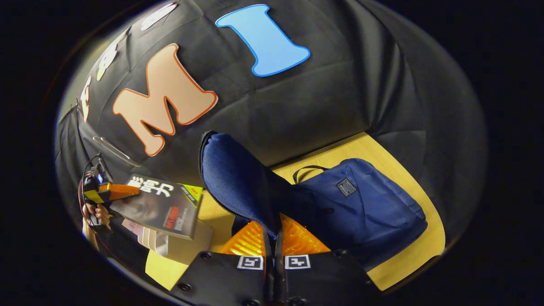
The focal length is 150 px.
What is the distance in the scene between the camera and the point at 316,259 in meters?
0.057

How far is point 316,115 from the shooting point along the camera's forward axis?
15.70 inches

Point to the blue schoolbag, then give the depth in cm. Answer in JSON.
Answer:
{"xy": [367, 209], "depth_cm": 22.5}

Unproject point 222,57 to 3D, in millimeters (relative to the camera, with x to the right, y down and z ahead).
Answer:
(-127, -274, 275)

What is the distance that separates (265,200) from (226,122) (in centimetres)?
32.2

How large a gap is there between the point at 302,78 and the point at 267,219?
364 millimetres

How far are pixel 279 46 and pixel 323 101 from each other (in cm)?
21.3

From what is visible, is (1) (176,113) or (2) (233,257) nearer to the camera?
(2) (233,257)

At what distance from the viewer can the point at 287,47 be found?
0.267 m

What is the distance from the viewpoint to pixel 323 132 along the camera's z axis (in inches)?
17.56

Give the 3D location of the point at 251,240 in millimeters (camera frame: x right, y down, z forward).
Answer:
(-15, 72, 86)

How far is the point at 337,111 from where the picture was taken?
1.292 ft

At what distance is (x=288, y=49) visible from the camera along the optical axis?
0.888 feet

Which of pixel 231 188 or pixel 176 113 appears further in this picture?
pixel 176 113

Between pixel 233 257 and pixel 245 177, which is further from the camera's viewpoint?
pixel 245 177

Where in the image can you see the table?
(404,259)

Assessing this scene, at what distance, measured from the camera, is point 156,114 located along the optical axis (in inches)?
12.91

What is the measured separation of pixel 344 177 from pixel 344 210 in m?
0.086

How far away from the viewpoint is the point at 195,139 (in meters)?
0.411
